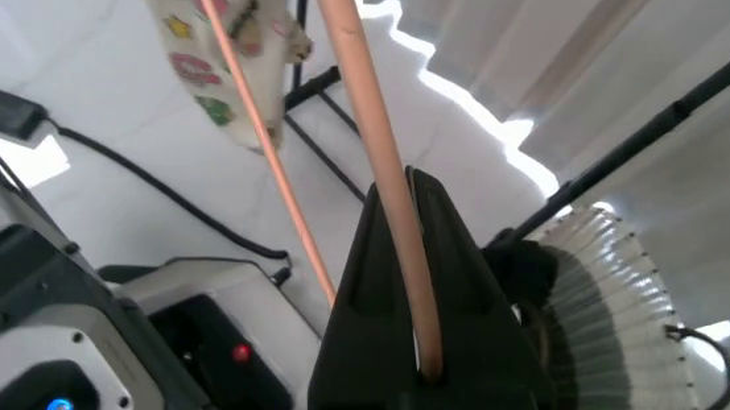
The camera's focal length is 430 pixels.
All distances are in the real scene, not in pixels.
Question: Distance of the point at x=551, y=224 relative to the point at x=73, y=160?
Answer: I get 45.1 in.

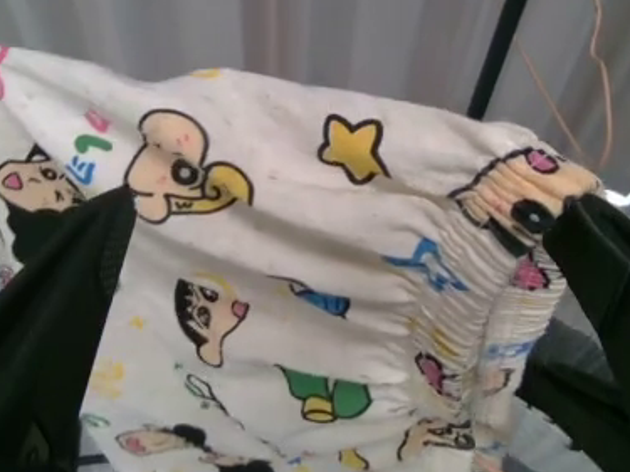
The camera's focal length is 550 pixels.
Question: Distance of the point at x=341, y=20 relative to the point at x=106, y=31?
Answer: I get 16.0 in.

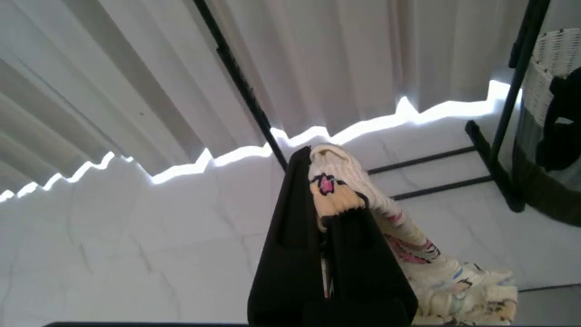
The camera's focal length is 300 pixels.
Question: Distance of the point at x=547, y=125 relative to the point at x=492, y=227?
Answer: I get 17.6 in.

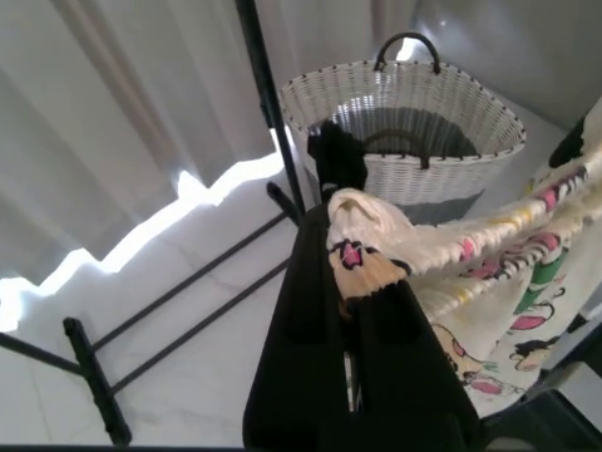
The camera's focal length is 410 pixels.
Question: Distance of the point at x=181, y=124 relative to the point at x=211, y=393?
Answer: I get 29.1 in.

